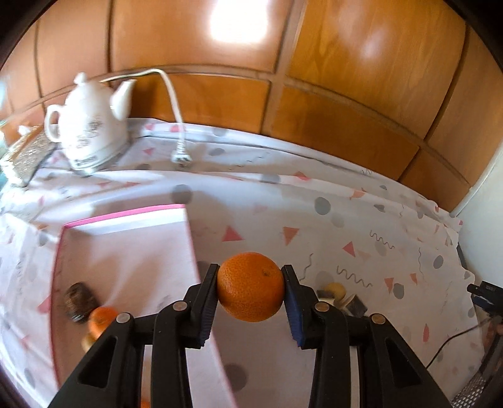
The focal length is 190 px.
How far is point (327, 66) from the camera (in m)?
0.24
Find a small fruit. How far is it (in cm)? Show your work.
Position in the image: (250, 285)
Endpoints: (217, 287), (284, 287)
Size in the image = 284 − 217 = 67 px
True size ≈ 3.4 cm
Depth = focal length × true size ÷ size in the image = 190 × 3.4 ÷ 67 = 9.6 cm
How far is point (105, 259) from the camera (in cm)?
18.5
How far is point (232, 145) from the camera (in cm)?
35.9
